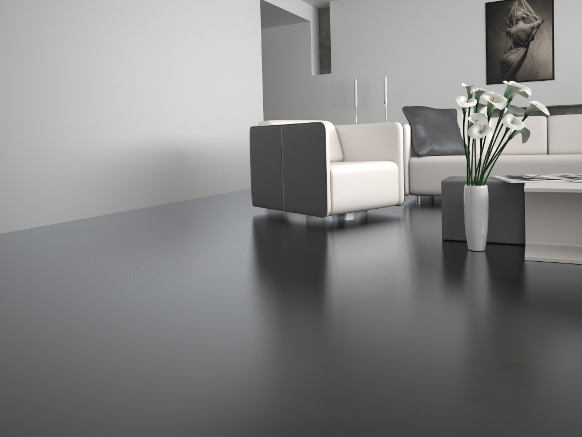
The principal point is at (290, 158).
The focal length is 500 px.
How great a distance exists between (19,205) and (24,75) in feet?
2.86

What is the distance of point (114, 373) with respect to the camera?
1.20 meters

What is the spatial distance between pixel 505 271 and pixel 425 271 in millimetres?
313

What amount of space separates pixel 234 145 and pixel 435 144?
226 centimetres

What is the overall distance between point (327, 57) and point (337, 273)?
5802 millimetres

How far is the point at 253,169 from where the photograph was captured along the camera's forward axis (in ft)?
12.5

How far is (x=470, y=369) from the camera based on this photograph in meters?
1.18

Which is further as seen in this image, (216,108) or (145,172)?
(216,108)

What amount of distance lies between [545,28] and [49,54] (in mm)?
5291

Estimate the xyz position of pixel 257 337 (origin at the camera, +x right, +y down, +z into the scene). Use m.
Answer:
(-0.09, 0.50, 1.40)

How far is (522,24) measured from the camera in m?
5.97

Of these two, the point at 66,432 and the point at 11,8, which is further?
the point at 11,8

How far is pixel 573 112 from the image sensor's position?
19.7ft

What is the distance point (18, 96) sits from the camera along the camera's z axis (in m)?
3.32

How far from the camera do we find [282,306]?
5.43 feet

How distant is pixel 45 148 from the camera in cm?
349

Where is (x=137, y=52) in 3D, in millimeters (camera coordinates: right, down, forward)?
(-1310, -905, 4264)

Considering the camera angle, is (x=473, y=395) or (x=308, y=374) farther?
(x=308, y=374)

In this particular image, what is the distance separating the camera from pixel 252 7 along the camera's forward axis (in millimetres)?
5875

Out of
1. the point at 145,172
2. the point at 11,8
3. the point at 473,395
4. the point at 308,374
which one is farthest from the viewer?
the point at 145,172

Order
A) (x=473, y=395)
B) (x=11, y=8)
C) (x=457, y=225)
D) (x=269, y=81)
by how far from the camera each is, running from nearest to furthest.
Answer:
(x=473, y=395), (x=457, y=225), (x=11, y=8), (x=269, y=81)

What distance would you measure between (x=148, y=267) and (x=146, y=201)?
2209mm

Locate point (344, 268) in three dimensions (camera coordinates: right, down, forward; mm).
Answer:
(227, 466, 2113)
